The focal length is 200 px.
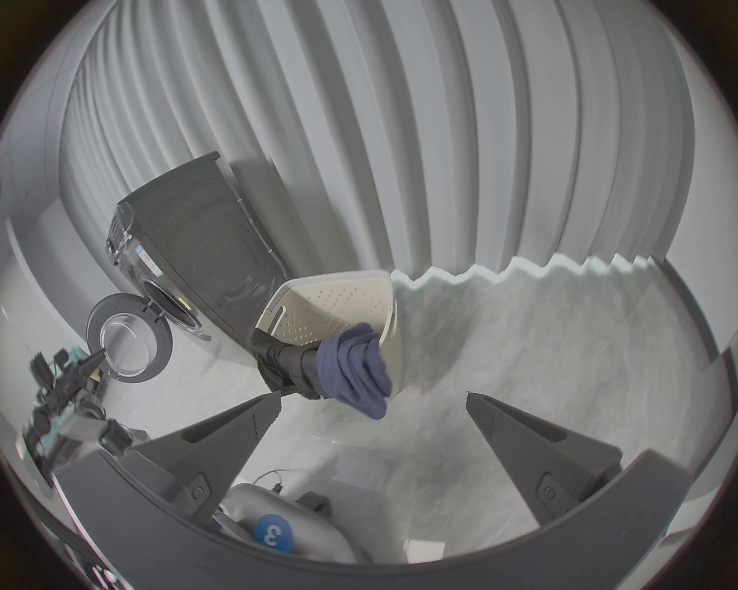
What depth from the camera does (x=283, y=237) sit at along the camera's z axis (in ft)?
2.976

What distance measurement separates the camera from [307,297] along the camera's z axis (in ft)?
2.203

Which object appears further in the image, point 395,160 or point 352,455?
point 395,160

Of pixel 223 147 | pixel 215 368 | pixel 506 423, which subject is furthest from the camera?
pixel 215 368

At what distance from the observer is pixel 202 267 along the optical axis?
0.518 meters

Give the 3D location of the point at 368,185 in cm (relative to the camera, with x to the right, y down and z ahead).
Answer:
(-0.8, -41.9, 71.3)

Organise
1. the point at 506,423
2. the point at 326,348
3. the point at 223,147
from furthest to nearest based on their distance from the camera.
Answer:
the point at 223,147
the point at 326,348
the point at 506,423

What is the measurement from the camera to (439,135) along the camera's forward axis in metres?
0.520

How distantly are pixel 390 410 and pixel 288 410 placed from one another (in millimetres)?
400

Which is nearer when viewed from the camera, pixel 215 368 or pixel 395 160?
pixel 395 160

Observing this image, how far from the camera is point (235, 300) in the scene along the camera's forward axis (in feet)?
2.087

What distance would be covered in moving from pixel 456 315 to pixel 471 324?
0.238ft

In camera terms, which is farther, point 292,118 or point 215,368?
point 215,368

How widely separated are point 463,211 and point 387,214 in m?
0.302

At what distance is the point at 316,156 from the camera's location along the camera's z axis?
26.61 inches

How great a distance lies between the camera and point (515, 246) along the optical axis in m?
0.769

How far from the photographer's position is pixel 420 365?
2.230ft

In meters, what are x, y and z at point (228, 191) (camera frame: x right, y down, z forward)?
(-0.526, -0.383, 0.591)

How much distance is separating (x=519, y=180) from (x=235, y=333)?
3.794 feet

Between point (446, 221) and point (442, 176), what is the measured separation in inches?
7.27

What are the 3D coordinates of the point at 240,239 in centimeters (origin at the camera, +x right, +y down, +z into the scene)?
(-49.2, -20.9, 66.4)

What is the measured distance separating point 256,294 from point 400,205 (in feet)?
2.162

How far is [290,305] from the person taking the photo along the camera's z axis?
2.120ft
